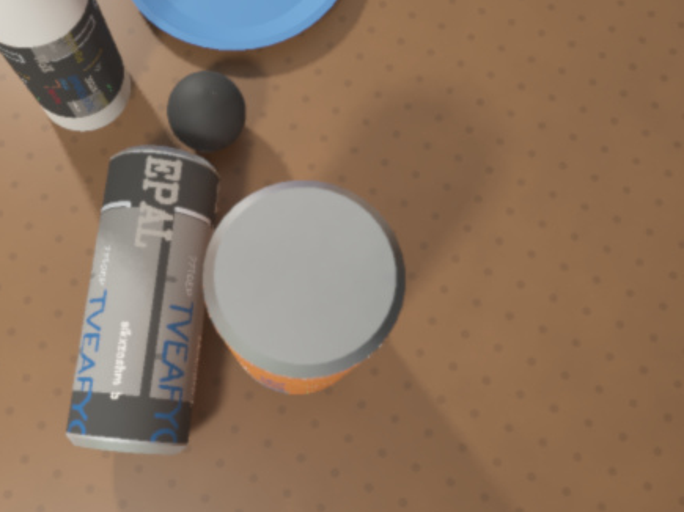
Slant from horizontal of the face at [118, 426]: 3°
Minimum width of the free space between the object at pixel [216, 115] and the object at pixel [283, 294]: 0.063 metres
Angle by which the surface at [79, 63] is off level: 90°
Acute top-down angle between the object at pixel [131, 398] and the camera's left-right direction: 86°
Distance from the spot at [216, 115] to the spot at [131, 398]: 0.138 metres
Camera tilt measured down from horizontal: 75°
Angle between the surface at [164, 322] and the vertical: 59°
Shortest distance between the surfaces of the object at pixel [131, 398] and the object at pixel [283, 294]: 0.010 metres
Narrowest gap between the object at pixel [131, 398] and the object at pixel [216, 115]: 0.013 metres
